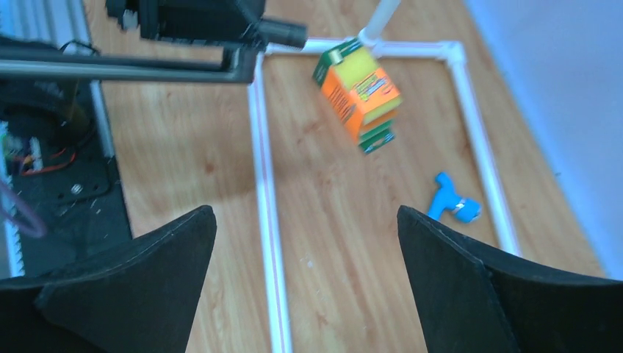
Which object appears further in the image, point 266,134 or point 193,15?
point 266,134

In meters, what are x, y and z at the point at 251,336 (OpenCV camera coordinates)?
(-0.074, 0.210, 0.406)

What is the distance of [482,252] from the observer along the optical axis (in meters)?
0.09

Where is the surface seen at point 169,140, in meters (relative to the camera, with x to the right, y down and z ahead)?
(-0.201, -0.050, 0.454)

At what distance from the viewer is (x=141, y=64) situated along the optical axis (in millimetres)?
222

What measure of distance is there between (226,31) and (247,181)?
0.27 m

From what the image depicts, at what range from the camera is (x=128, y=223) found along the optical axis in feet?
1.36

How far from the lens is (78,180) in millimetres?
405

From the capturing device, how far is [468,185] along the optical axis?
1.772 feet

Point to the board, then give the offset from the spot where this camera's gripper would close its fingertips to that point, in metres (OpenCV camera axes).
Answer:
(305, 220), offset (0.001, 0.050, 0.314)

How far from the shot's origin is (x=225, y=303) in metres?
0.41

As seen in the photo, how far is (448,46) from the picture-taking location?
1.901 ft

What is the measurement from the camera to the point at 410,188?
0.52 metres

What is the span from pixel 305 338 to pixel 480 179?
0.39m

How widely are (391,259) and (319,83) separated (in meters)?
0.30

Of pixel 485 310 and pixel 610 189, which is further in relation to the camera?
pixel 610 189

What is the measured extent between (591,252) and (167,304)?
2.369 ft

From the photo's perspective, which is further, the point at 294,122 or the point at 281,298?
the point at 294,122
